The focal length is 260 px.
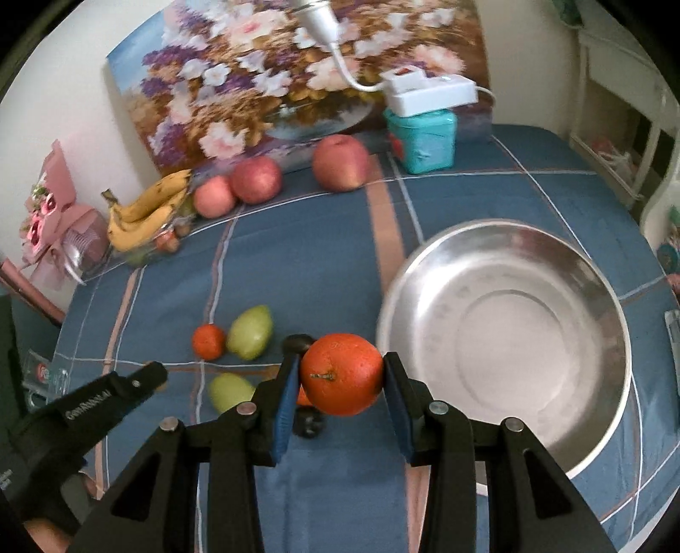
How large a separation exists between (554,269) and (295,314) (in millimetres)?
264

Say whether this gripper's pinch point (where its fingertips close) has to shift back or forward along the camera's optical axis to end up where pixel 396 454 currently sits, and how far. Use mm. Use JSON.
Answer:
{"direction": "forward", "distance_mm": 35}

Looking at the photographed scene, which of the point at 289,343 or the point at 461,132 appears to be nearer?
the point at 289,343

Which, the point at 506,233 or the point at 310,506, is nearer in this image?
the point at 310,506

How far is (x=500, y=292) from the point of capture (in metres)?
0.210

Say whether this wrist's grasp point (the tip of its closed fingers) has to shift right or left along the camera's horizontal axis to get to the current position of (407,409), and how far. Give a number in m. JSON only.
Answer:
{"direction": "right", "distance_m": 0.022}

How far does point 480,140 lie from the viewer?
0.334 m

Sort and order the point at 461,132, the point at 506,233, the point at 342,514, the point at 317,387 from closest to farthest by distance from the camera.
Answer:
1. the point at 317,387
2. the point at 342,514
3. the point at 506,233
4. the point at 461,132

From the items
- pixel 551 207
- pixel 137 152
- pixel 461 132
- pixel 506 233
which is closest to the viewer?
pixel 506 233

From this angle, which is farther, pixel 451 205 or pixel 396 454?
pixel 451 205

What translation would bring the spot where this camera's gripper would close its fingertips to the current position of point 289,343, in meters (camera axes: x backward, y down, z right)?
(-0.081, 0.007, -0.042)

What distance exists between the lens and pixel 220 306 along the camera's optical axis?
0.277 meters

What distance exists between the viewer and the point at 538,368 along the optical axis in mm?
165

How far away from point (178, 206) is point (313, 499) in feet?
1.381

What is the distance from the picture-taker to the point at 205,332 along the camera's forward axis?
0.760ft

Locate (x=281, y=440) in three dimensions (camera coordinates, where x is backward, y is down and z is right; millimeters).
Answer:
(-73, 48, -19)

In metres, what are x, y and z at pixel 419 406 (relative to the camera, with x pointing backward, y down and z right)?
(-0.080, 0.039, 0.027)

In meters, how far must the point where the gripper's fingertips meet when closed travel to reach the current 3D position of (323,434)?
0.096

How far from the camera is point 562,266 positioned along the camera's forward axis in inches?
7.25

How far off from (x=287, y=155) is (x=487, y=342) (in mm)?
380

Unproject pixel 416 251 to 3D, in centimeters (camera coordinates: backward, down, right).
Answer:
(-21.5, -3.4, 6.6)

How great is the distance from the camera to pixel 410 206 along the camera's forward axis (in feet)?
0.922

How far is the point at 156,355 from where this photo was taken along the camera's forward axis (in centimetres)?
26.5

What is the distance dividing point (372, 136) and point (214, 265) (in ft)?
0.985

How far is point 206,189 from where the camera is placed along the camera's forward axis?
34.2cm

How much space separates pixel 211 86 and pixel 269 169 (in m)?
0.181

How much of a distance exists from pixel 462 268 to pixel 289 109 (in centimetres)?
32.6
